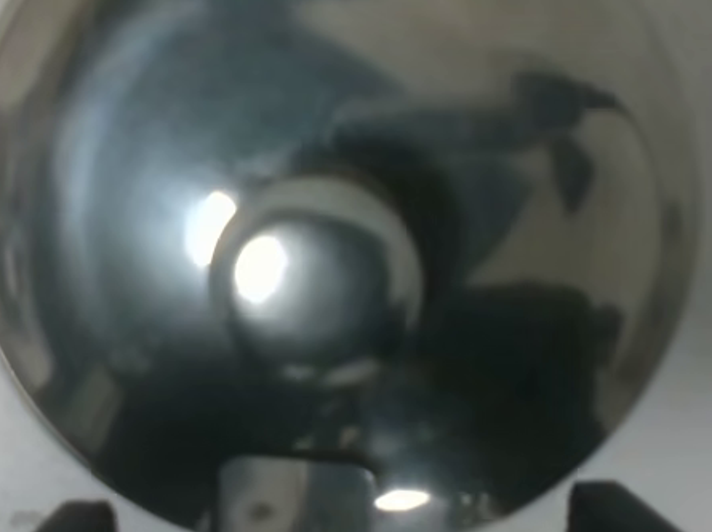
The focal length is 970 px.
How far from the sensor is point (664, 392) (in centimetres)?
19.6

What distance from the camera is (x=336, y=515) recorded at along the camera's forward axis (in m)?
0.10

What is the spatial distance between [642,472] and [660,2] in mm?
90

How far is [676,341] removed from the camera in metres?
0.20

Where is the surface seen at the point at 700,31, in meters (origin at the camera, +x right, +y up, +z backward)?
(0.064, 0.044, -0.188)

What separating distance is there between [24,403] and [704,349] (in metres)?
0.13

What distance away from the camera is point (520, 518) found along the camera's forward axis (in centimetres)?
19.7

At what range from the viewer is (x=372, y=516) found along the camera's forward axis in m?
0.10

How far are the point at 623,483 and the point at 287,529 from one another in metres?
0.12

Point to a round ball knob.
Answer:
(304, 269)

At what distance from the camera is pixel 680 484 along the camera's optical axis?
0.20m

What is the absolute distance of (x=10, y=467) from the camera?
0.630ft

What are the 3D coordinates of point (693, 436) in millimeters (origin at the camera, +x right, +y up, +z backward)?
(66, -34, -197)

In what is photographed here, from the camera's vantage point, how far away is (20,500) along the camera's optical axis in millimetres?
193

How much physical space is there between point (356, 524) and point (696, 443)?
0.389 feet
